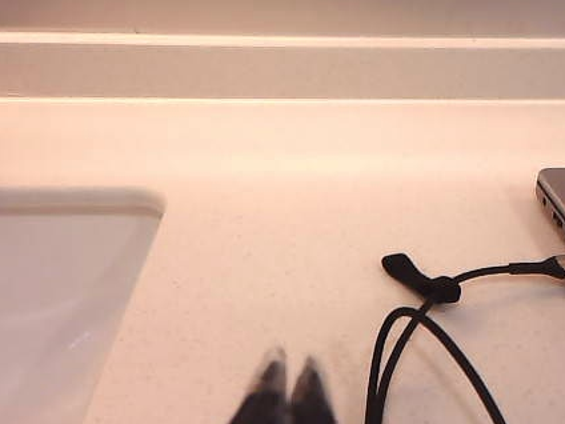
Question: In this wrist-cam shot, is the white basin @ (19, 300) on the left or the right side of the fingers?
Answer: Left.

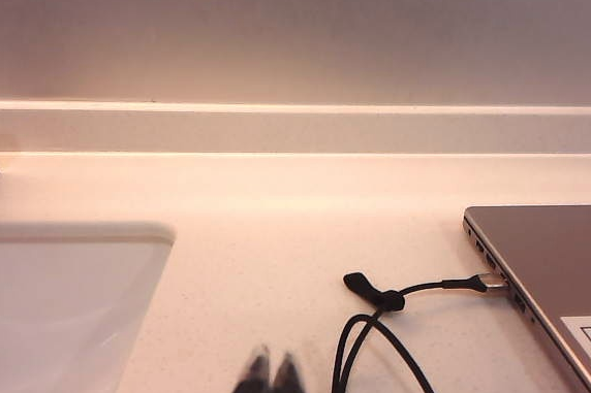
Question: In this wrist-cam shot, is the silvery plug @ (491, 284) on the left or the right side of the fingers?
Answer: Right.

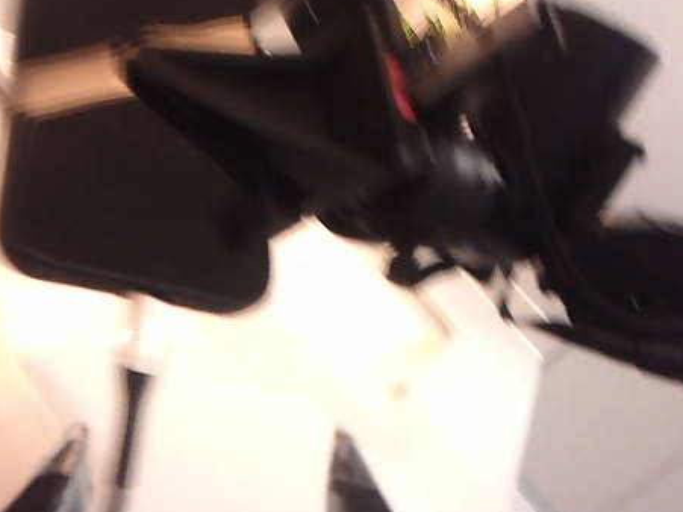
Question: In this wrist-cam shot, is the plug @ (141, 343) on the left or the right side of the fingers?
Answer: Left.

